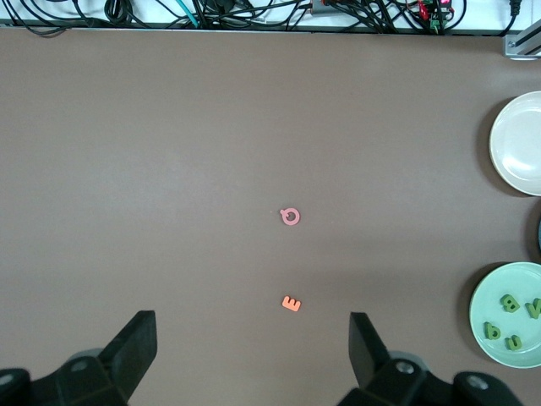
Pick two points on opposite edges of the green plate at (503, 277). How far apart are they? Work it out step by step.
Physical size ≈ 18.6 cm
Opposite edges: (504, 265), (504, 364)
Size in pixels = 364 - 265 = 99 px
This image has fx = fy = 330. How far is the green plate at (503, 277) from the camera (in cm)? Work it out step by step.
Depth = focal length · physical size / size in pixels = 330 · 18.6 / 99 = 62.0 cm
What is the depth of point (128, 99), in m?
0.63
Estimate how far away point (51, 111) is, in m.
0.63
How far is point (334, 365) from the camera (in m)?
0.63
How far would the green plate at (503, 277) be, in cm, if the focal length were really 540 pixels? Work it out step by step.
Depth = focal length · physical size / size in pixels = 540 · 18.6 / 99 = 101.5 cm
